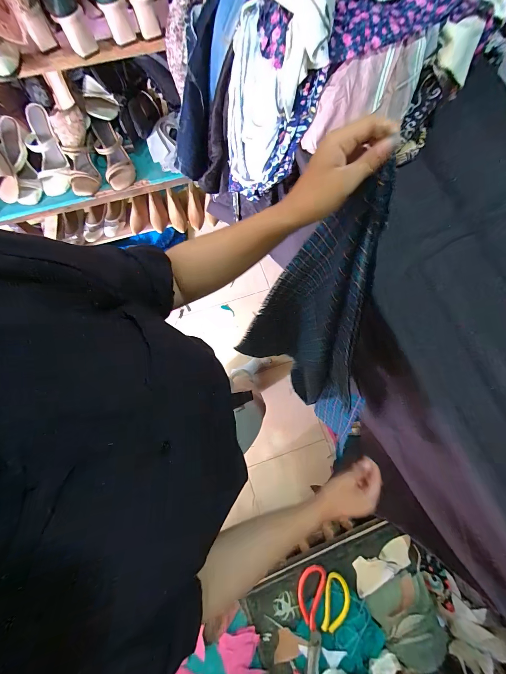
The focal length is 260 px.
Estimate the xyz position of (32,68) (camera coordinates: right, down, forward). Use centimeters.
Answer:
(-51.7, -63.0, 61.1)

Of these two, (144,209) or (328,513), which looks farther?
(144,209)

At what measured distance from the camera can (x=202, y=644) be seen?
0.561 metres

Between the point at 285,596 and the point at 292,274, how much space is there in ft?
2.306

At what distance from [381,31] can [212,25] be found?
31.5 cm

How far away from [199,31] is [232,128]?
0.600ft

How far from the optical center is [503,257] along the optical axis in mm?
482

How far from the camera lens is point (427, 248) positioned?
18.66 inches

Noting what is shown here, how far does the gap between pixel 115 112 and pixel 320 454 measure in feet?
4.828

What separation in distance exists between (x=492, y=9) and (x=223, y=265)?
0.656 m

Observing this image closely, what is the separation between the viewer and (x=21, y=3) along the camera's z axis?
1.656ft

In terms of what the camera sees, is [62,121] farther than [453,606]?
Yes

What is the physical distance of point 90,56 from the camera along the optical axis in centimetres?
59.9

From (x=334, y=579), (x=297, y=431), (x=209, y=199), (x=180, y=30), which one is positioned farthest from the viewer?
(x=297, y=431)

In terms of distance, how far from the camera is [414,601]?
0.540 metres

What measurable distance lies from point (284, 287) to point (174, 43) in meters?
0.570

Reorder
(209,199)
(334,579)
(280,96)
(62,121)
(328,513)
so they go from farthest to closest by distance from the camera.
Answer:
(209,199)
(62,121)
(334,579)
(280,96)
(328,513)

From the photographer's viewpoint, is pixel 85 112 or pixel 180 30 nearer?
pixel 180 30

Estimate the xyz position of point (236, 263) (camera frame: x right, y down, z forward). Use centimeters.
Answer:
(-2.2, -9.8, 34.6)

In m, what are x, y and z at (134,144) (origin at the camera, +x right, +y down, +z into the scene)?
(-0.379, -0.613, 0.829)

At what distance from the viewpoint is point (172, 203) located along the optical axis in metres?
1.163

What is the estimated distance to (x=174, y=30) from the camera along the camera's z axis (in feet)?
1.716

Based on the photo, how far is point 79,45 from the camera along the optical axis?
23.39 inches
